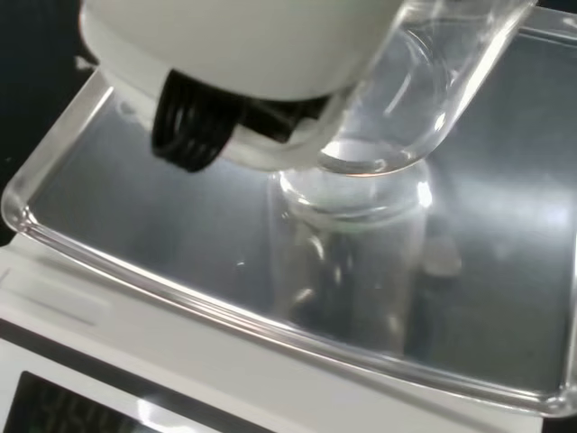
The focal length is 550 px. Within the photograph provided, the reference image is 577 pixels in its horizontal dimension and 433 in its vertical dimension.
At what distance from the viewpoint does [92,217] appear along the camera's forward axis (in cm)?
17.9

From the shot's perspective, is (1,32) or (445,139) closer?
(445,139)

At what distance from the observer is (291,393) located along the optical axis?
167 millimetres

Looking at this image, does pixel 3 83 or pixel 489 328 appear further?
pixel 3 83

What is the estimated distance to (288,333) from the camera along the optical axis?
0.531ft

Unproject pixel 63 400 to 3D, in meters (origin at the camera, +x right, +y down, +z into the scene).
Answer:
(-0.070, 0.057, 0.172)

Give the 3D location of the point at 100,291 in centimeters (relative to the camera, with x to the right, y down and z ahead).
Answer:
(-6.4, 2.5, 18.5)

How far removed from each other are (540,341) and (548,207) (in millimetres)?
47

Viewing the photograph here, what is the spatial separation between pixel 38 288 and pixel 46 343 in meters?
0.02

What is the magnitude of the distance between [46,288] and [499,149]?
16.2 cm

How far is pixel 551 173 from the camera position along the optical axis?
0.611ft

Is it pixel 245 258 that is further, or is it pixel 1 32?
pixel 1 32

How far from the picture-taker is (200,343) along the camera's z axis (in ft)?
0.57

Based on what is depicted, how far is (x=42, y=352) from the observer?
178mm

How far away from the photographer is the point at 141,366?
0.17m

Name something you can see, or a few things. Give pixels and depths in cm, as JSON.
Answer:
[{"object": "pan", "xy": [134, 208], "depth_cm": 18.2}]

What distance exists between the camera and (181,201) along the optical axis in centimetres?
18.5

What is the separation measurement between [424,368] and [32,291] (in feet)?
0.42
